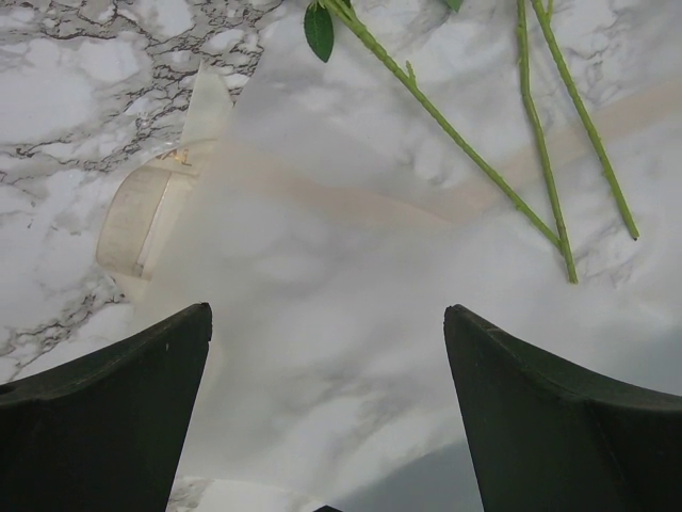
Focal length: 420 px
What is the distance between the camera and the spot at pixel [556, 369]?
Approximately 86 millimeters
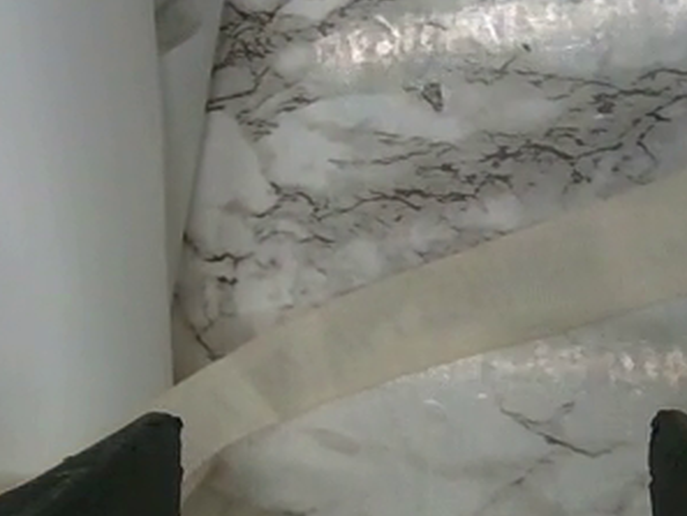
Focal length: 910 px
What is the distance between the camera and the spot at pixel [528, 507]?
Approximately 224 millimeters
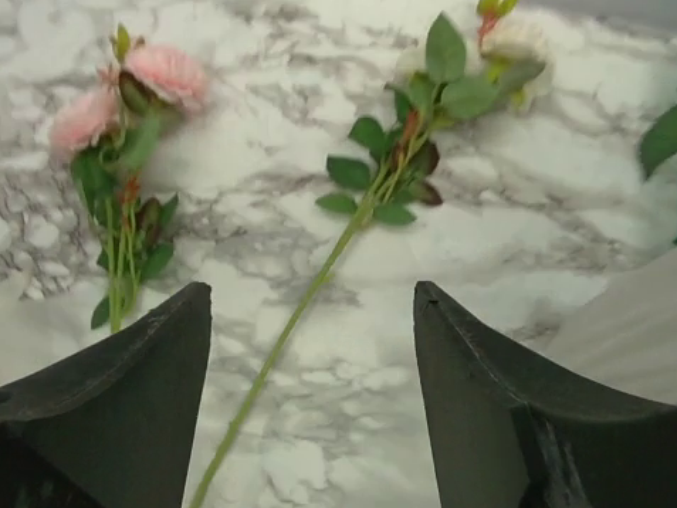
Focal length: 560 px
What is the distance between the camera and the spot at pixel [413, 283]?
Approximately 423 millimeters
